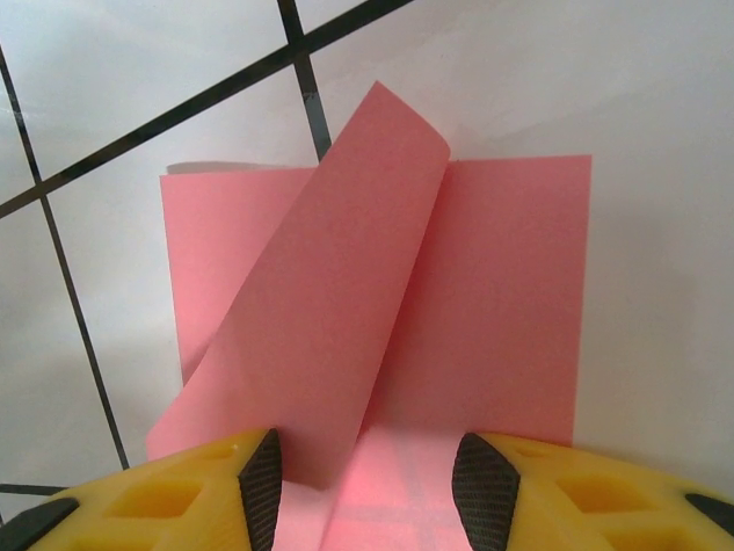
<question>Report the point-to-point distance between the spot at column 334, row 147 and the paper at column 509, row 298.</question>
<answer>0.042 meters.</answer>
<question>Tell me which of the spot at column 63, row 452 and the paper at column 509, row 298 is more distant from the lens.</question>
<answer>The spot at column 63, row 452.</answer>
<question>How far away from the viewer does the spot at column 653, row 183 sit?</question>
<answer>0.064 meters.</answer>
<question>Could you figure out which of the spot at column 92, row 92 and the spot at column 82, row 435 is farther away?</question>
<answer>The spot at column 82, row 435.</answer>
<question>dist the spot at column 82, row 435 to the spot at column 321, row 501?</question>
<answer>0.089 meters.</answer>
